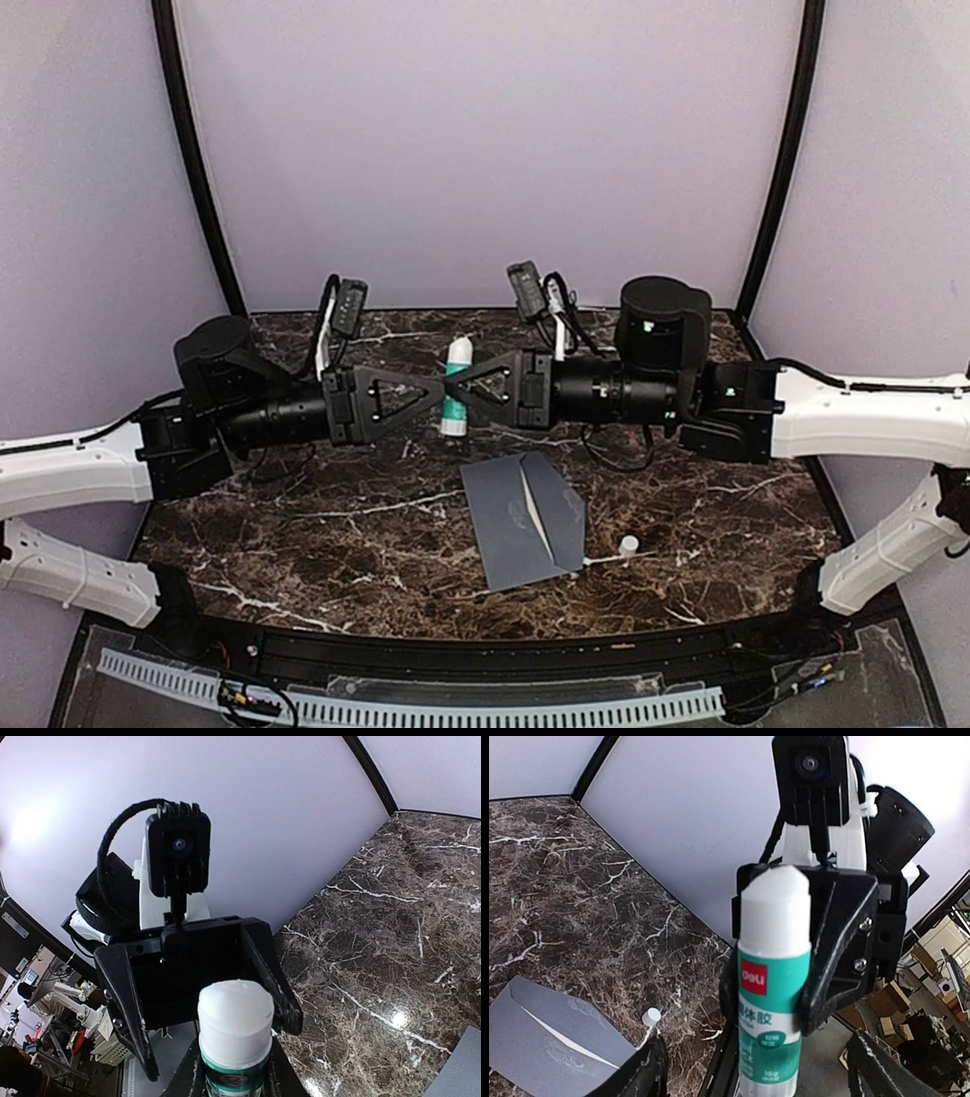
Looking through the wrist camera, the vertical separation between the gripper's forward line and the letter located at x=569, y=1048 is two hundred millimetres down.
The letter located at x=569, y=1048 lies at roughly two hundred seventy-seven millimetres from the camera.
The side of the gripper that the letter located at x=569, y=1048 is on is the left.
